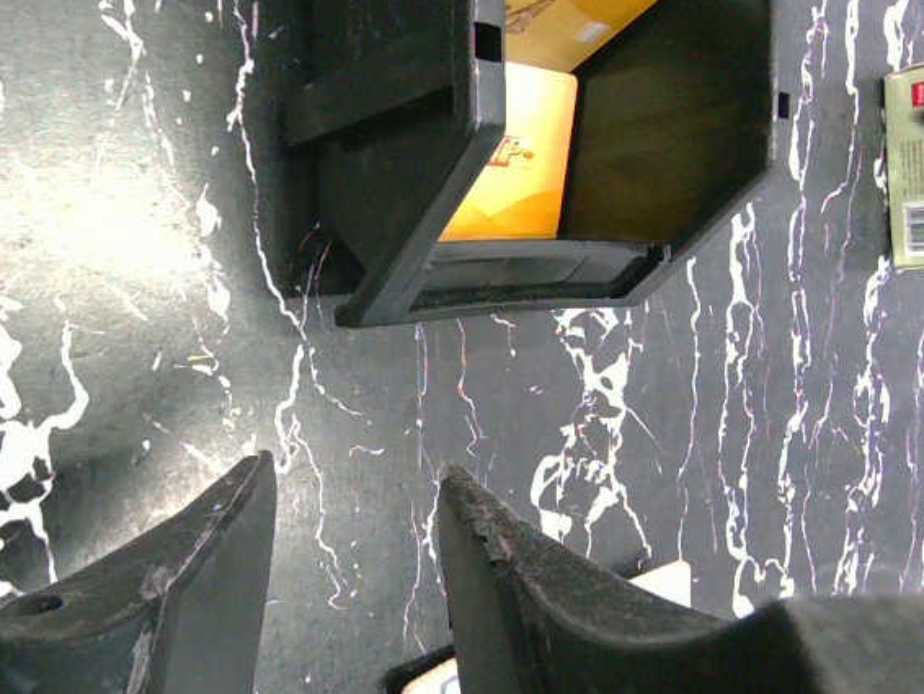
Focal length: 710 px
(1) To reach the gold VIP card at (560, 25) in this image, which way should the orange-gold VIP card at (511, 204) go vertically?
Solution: up
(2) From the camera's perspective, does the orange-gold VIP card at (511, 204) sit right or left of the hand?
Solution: right
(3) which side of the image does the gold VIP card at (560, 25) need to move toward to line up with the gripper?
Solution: left
